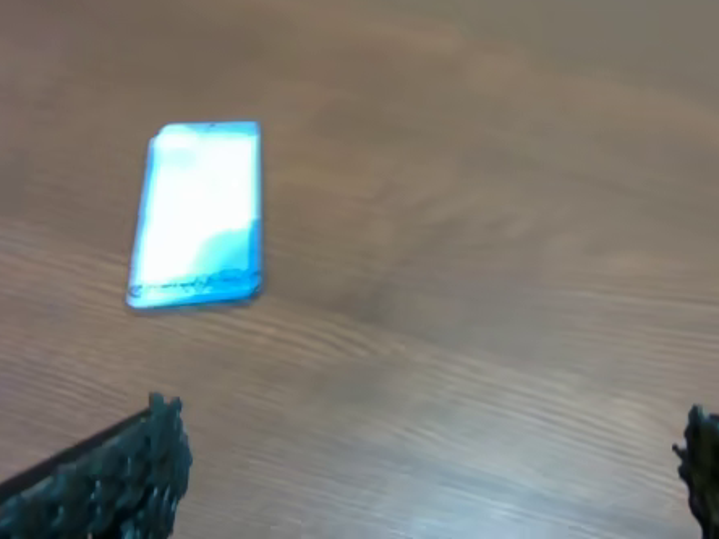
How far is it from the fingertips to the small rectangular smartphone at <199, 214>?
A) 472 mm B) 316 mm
B)
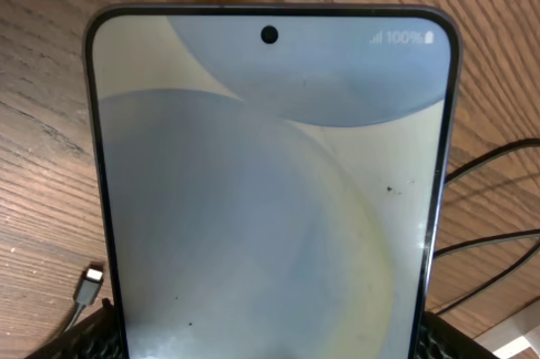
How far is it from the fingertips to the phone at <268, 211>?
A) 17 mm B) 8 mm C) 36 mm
C)
